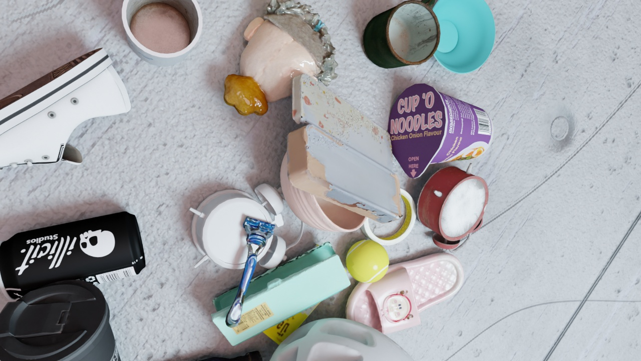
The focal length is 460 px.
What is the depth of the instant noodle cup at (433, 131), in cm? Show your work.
Endpoints: (387, 131), (492, 131)
Physical size ~ 15.8 cm
Size in the image = 492 - 387 = 105 px
Distance from the camera = focal length * physical size / size in the image = 460 * 15.8 / 105 = 69.2 cm
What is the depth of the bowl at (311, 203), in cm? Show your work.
Endpoints: (281, 164), (359, 228)
Physical size ~ 14.0 cm
Size in the image = sqrt((359 - 281)**2 + (228 - 164)**2) = 101 px
Distance from the camera = focal length * physical size / size in the image = 460 * 14.0 / 101 = 63.8 cm
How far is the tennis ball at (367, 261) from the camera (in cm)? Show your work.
Endpoints: (345, 261), (389, 261)
Physical size ~ 6.7 cm
Size in the image = 389 - 345 = 44 px
Distance from the camera = focal length * physical size / size in the image = 460 * 6.7 / 44 = 70.0 cm
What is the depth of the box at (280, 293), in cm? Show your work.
Endpoints: (215, 326), (342, 263)
Physical size ~ 19.3 cm
Size in the image = sqrt((342 - 215)**2 + (326 - 263)**2) = 142 px
Distance from the camera = focal length * physical size / size in the image = 460 * 19.3 / 142 = 62.5 cm
